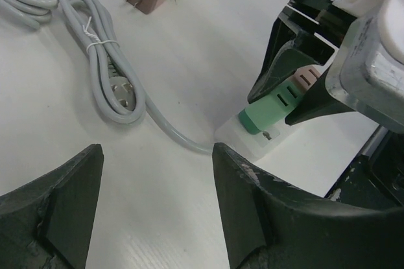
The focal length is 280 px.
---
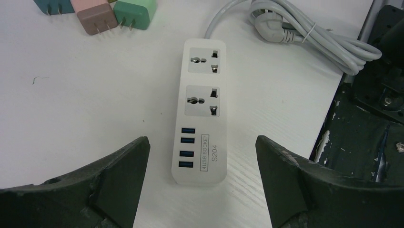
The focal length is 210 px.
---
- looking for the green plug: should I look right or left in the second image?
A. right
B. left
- B.
